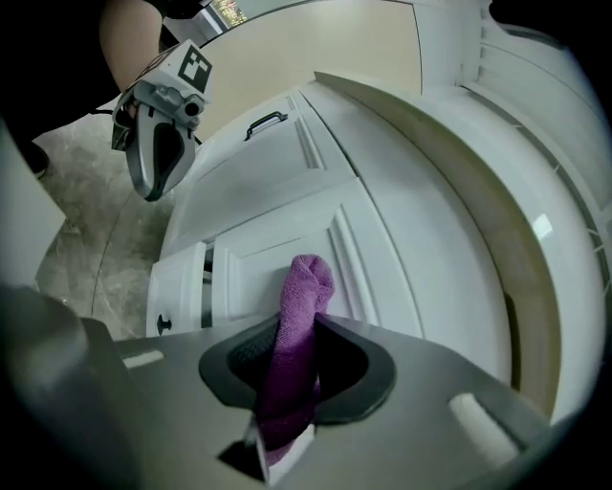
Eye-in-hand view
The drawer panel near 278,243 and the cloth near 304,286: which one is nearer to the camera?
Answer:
The cloth is closest.
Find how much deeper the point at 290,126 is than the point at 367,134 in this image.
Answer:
Depth difference is 89 mm.
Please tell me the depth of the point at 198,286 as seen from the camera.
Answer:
The point at 198,286 sits about 182 mm away.
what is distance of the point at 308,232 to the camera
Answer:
I'd say 150 mm.
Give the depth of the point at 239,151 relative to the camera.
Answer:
Approximately 309 mm.
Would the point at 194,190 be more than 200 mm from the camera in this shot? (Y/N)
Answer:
Y.
